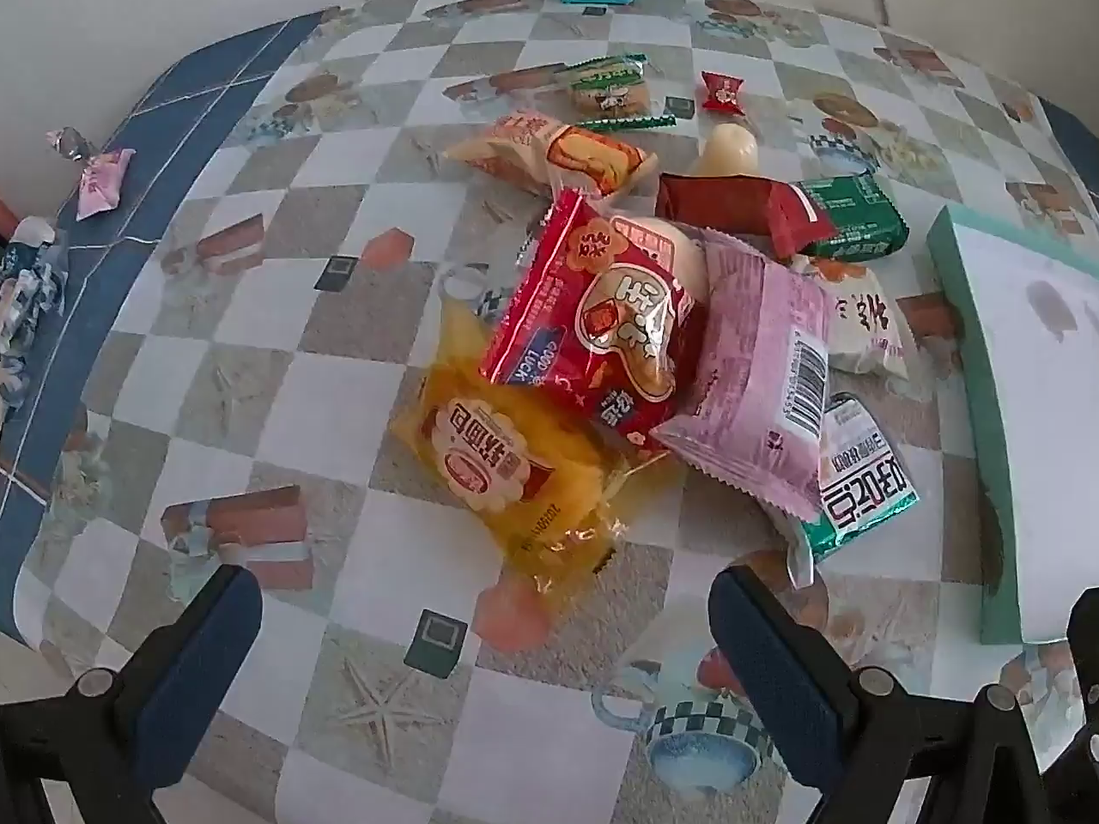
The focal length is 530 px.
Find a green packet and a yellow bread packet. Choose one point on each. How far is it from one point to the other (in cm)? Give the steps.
Green packet: at (864, 485), depth ≈ 16.2 cm
Yellow bread packet: at (554, 493), depth ≈ 16.5 cm
Gap in the image plane ≈ 12.2 cm
Depth gap = 16.5 - 16.2 = 0.3 cm
Distance = sqrt(gap in the image plane^2 + depth gap^2) = sqrt(12.2^2 + 0.3^2) = 12.2 cm
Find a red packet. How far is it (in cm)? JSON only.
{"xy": [597, 326], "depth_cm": 15.9}
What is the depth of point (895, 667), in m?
0.151
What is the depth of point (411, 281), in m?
0.269
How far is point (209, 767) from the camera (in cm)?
18.6
